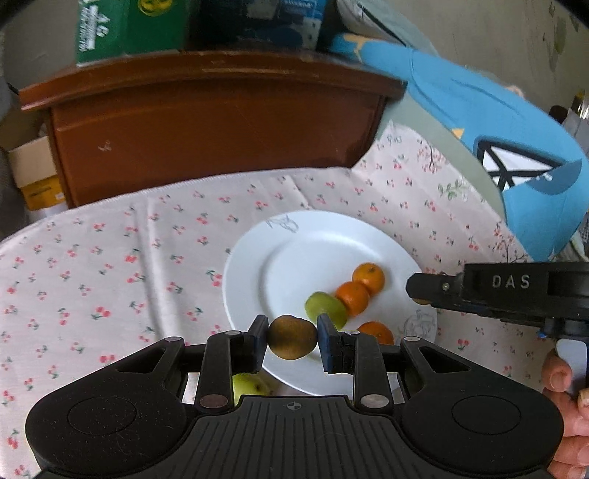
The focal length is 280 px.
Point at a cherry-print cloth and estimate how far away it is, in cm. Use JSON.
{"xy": [103, 280], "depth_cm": 21.1}
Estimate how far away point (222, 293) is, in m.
0.232
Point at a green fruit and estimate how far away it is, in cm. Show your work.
Position in the image: (320, 301)
Edges: (306, 300), (345, 322)
Size in pixels = sqrt((345 - 306)^2 + (322 - 300)^2) = 45 px
True size: about 3.6 cm
Distance from the camera = focal length * true size / size in pixels = 280 * 3.6 / 45 = 22.4 cm
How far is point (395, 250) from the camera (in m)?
0.296
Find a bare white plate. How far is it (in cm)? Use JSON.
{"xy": [295, 255], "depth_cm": 27.3}
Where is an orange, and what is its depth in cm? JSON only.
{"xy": [369, 273], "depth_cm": 24.4}
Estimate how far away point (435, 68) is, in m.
0.277
